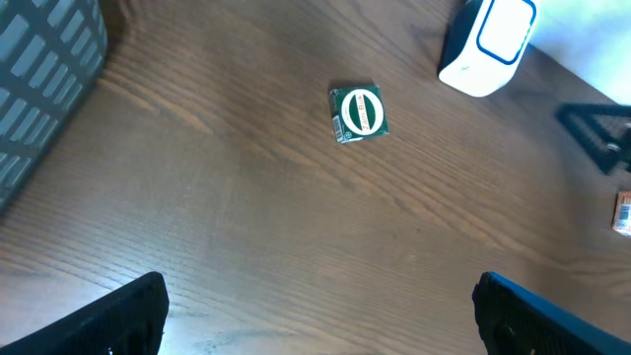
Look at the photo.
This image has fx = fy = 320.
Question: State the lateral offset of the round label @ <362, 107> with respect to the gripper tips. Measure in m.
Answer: Right: 0.054 meters.

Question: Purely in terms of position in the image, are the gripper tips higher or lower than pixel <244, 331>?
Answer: Higher.

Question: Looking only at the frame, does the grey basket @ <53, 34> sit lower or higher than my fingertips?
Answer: Higher.

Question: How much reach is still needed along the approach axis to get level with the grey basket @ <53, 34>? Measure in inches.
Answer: 5.9 inches.

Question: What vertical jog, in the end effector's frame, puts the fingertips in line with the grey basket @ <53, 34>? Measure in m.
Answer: Up: 0.066 meters.

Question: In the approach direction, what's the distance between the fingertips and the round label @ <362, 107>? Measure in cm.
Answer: 32.0 centimeters.

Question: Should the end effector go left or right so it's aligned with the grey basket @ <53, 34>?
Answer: Left.

